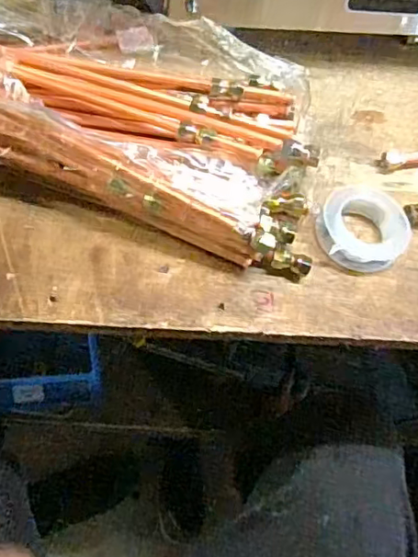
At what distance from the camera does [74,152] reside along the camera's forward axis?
0.34m

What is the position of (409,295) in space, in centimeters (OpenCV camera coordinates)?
(13.4, 0.6, 39.8)

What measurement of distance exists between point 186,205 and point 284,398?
2.105 ft

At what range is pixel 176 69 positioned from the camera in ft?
1.35

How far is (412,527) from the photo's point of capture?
34.42 inches

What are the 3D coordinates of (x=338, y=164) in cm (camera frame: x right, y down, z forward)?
(10.2, -9.7, 44.5)

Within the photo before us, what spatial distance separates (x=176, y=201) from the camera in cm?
35.1

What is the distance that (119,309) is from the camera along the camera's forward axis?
36.3 centimetres

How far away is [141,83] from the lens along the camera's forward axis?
16.39 inches

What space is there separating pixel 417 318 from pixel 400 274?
3.2 cm

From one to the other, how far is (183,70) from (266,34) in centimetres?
14.5

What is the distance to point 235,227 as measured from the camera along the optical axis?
1.167ft

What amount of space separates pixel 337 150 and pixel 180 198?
0.17 meters

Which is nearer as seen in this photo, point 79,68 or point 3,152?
point 3,152

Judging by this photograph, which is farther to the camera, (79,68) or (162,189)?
(79,68)

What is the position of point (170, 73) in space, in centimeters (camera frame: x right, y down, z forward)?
(-3.2, -16.6, 41.5)

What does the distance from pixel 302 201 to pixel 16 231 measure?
20.2 centimetres

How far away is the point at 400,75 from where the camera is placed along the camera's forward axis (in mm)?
501

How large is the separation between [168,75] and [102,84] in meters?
0.06

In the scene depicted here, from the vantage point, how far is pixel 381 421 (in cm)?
89.0
